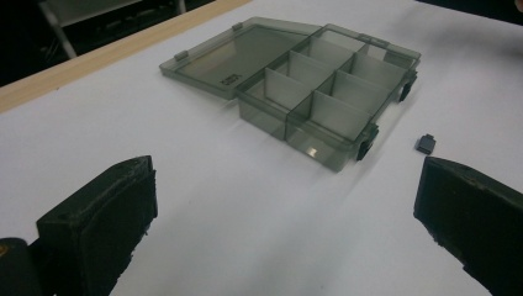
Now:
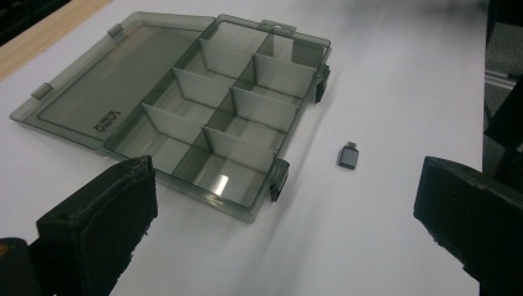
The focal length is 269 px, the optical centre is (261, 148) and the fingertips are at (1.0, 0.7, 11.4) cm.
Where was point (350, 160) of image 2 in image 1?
[428, 147]
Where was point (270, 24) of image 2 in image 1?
[368, 37]
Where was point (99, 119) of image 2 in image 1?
[224, 77]
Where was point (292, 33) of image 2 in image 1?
[387, 45]
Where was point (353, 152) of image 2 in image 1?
[431, 141]
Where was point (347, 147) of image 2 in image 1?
[426, 137]
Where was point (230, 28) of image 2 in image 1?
[332, 36]
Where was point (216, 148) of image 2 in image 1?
[314, 114]
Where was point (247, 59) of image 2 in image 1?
[349, 55]
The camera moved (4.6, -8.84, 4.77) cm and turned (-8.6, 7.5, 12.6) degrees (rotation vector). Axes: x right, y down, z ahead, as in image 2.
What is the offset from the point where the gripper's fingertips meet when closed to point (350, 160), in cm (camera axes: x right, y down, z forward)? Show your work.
In image 1: (428, 147)
Lens distortion: small
Corrected for the turn = (428, 147) rotated by (8.6, -7.5, -12.6) degrees = (377, 77)
Parallax in y = 77 - 160 = -83 px
Pixels from centre = 77 - 148 = -71 px
Depth = (focal length * move down - pixels from centre * move ahead) / parallax = (269 * (-8.84) - (-71) * 4.77) / (-83) = (-2377.96 - (-338.67)) / (-83) = -2039.29 / (-83) = 24.6 cm
Right of the camera = (x - centre x) * depth / focal length = (350 - 261) * 24.6 / 269 = 8.1 cm
Down from the camera = (y - centre y) * depth / focal length = (160 - 148) * 24.6 / 269 = 1.1 cm
From the fingertips = (right, down, depth) - fingertips = (8.1, 1.1, 24.6) - (1.0, 0.7, 11.4) = (7.1, 0.4, 13.2) cm
Is that point where the fingertips would close? no
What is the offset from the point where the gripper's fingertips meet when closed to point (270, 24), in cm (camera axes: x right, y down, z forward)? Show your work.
In image 1: (368, 37)
Lens distortion: small
Corrected for the turn = (368, 37) rotated by (8.6, -7.5, -12.6) degrees = (304, -27)
Parallax in y = -27 - 24 = -51 px
Pixels from centre = -27 - 148 = -175 px
Depth = (focal length * move down - pixels from centre * move ahead) / parallax = (269 * (-8.84) - (-175) * 4.77) / (-51) = (-2377.96 - (-834.75)) / (-51) = -1543.21 / (-51) = 30.3 cm
Right of the camera = (x - centre x) * depth / focal length = (270 - 261) * 30.3 / 269 = 1.0 cm
Down from the camera = (y - centre y) * depth / focal length = (24 - 148) * 30.3 / 269 = -14.0 cm
From the fingertips = (right, down, depth) - fingertips = (1.0, -14.0, 30.3) - (1.0, 0.7, 11.4) = (0.0, -14.7, 18.9) cm
Is that point where the fingertips would close? no
